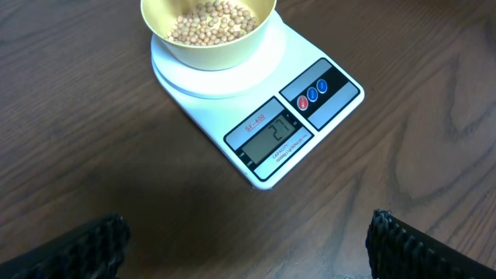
- the display width estimate (mm): 20
- the scale depth (from camera) (mm): 243
- the display major axis length (mm): 51
